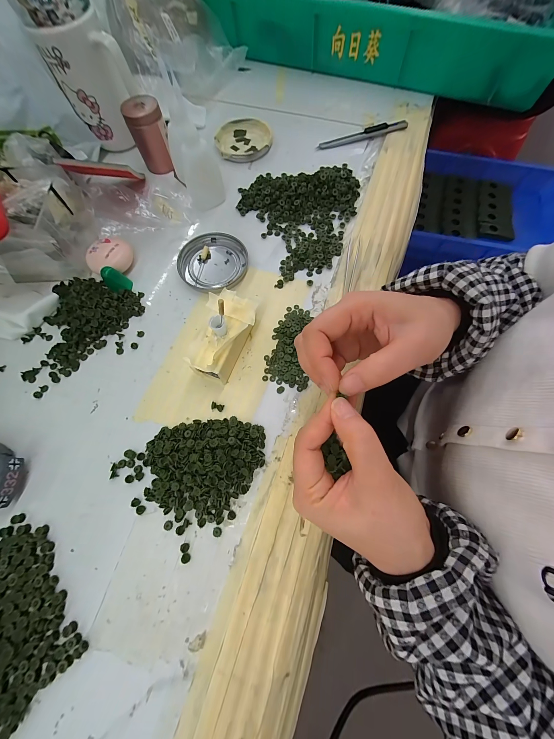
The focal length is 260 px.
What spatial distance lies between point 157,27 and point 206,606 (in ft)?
2.30

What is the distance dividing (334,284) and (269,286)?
0.238 ft

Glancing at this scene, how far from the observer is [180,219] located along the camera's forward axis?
32.6cm

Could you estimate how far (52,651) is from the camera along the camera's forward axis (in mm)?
186

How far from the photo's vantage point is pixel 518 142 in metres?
0.91

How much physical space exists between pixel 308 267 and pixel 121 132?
1.066ft

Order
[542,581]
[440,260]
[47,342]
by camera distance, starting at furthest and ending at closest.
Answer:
[440,260], [47,342], [542,581]

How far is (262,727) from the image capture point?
0.17 metres

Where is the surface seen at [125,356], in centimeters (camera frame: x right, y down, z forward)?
(-15.7, -1.4, 26.7)

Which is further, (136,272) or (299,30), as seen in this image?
(299,30)

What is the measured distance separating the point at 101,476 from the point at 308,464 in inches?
7.48

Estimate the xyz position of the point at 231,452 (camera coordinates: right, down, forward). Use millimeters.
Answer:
(-39, 71, 220)

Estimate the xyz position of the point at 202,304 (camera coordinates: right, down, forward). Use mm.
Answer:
(-82, -72, 284)

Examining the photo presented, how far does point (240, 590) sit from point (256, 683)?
52mm

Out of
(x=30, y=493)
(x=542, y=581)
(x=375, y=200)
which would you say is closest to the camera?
(x=542, y=581)

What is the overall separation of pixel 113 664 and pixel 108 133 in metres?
0.57

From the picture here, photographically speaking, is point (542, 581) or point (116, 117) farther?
point (116, 117)

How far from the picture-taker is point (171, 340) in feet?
0.89

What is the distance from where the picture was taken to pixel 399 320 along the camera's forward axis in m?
0.17

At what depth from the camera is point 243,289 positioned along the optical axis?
0.937 ft

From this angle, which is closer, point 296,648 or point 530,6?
point 296,648

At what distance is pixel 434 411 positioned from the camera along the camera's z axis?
0.30 metres

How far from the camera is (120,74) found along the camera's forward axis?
0.30 m
